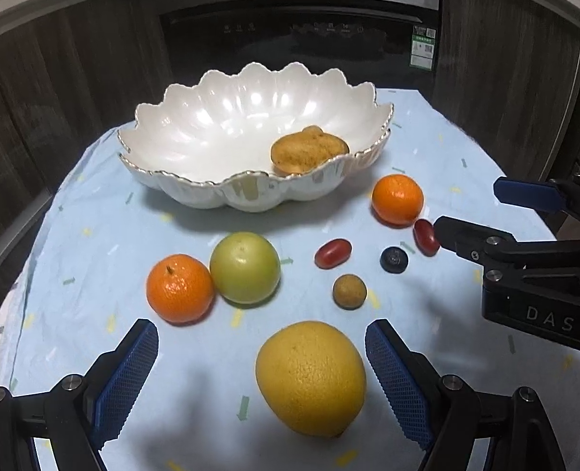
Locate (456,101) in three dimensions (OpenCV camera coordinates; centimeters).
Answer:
(33.2, -26.0, 47.0)

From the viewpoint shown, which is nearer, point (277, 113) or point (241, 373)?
point (241, 373)

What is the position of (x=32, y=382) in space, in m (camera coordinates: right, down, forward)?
(-0.191, 0.112, 0.138)

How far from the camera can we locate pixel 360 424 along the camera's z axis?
0.139 meters

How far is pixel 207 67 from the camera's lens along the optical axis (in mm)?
577

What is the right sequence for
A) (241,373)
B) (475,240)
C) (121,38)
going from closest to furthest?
(475,240), (241,373), (121,38)

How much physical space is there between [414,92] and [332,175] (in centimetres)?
34.8

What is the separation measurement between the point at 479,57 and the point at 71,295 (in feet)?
2.246

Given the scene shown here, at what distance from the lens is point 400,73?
0.475 m

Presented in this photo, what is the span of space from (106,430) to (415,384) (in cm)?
8.7

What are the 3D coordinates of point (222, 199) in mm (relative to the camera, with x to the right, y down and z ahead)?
(-49, -27, 213)

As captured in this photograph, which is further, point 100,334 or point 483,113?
point 483,113

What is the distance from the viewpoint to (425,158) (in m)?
0.313

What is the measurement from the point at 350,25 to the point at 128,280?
0.538 meters

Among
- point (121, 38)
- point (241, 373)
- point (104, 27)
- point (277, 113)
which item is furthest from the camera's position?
point (121, 38)

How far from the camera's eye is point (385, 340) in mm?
96

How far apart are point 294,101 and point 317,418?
1.206 feet

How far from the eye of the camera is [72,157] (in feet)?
1.474

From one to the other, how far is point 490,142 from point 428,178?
1.221 feet

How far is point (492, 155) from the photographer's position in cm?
51.5

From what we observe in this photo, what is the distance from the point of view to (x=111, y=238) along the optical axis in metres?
0.241

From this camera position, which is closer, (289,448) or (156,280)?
(289,448)

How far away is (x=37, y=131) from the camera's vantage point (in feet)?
1.154
